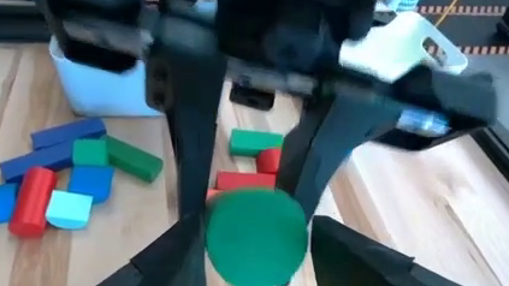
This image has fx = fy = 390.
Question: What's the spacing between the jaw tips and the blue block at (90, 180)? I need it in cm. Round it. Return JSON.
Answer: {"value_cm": 30}

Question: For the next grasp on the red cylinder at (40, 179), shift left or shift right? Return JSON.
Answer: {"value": "left"}

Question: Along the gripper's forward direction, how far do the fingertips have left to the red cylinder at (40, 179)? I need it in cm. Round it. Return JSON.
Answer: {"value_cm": 24}

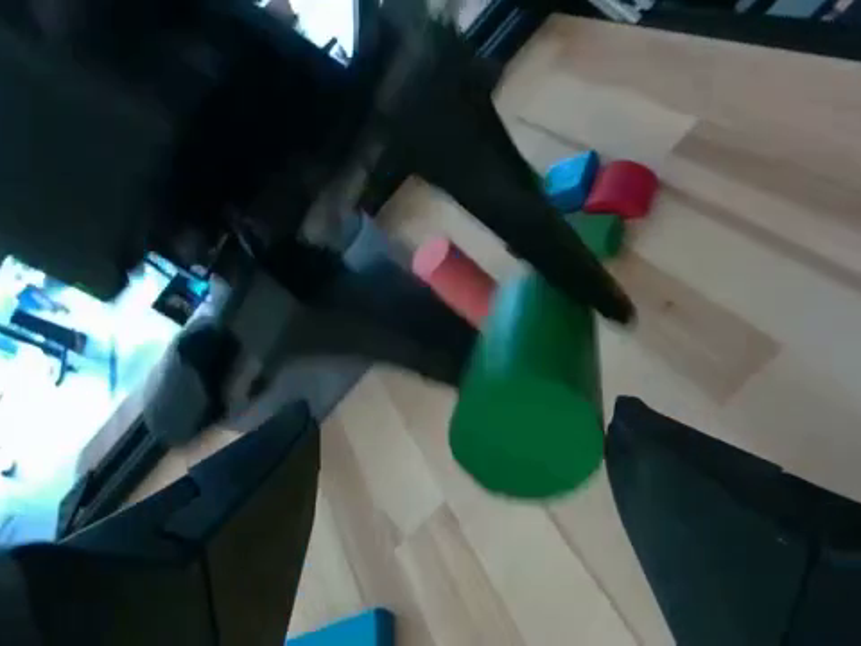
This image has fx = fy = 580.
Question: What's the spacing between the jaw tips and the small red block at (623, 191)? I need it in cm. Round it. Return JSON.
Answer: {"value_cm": 28}

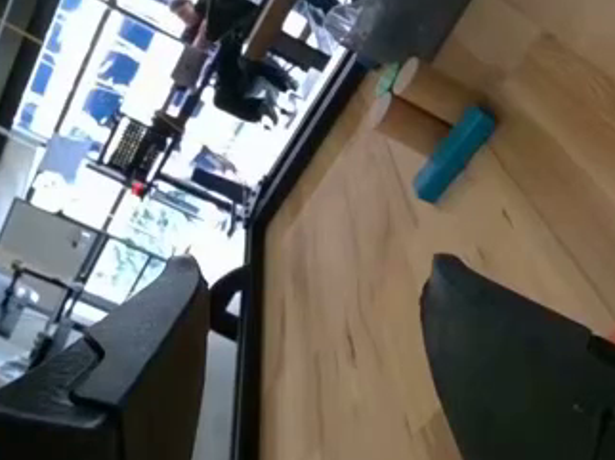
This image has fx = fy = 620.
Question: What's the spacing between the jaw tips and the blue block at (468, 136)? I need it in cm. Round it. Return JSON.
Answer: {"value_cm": 31}

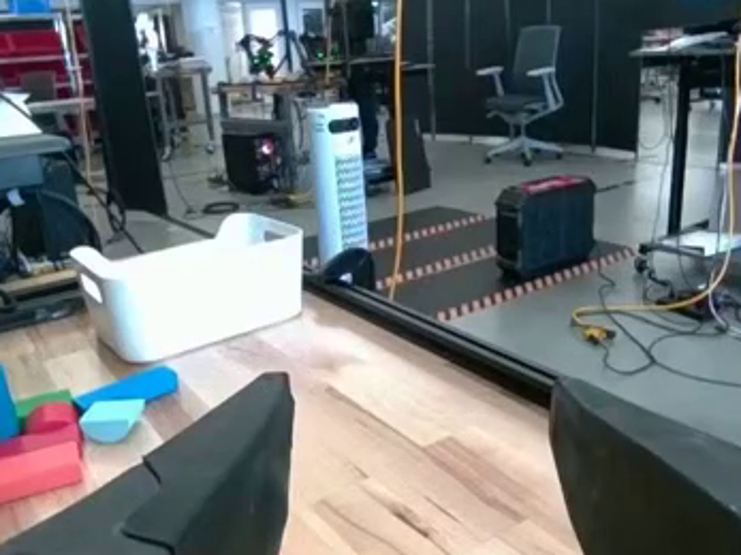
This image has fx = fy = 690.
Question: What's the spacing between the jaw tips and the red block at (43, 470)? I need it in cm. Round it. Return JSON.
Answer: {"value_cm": 39}

